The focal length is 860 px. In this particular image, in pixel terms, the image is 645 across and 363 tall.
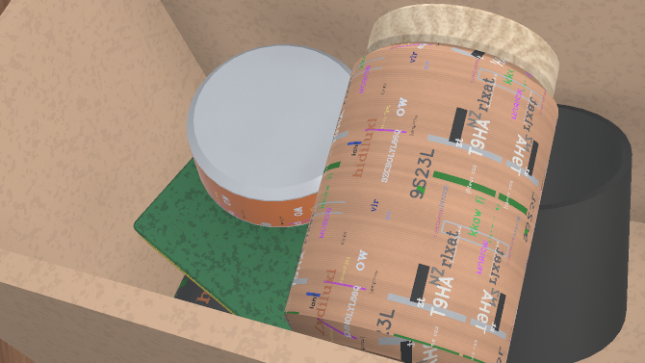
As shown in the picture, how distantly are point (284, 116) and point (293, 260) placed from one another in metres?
0.068

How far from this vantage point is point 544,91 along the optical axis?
0.978ft

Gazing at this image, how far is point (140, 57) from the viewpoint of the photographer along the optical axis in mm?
456

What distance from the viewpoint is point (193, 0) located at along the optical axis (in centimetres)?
45.1

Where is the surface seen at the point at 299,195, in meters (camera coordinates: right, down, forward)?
(-0.010, 0.006, 0.374)

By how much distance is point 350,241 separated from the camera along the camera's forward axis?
0.280 metres

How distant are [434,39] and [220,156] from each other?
0.125 metres

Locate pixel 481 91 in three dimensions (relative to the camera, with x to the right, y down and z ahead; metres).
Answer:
(0.053, -0.030, 0.286)

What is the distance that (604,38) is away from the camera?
36.5 centimetres

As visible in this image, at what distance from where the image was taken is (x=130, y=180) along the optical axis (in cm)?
46.8

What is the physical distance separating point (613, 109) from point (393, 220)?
0.176 m

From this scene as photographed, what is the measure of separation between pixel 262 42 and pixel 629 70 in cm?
18.8

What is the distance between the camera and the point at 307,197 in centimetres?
37.7

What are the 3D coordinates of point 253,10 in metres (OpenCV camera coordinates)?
(-0.035, -0.088, 0.439)

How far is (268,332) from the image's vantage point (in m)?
0.261

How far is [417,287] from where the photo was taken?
26.9 centimetres

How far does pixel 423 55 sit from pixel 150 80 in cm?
21.9
